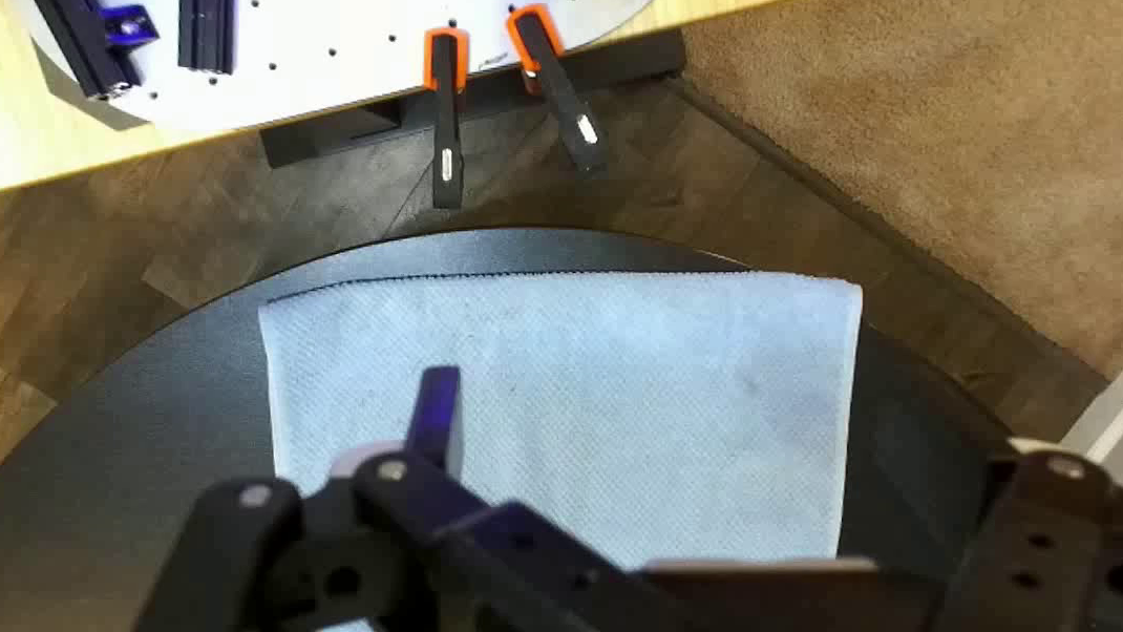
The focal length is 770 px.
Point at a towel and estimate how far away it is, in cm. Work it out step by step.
Location: (657, 381)
Edge pixels: (271, 422), (845, 419)
Span in pixels = √((845 − 271)² + (422 − 419)²) = 574 px
Physical span ≈ 43.8 cm
Distance = focal length × physical span ÷ span in pixels = 770 × 43.8 ÷ 574 = 58.8 cm
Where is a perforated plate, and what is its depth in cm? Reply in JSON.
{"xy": [331, 21], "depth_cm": 54.1}
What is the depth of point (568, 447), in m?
0.588
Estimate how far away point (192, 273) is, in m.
1.521
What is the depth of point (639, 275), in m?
0.573
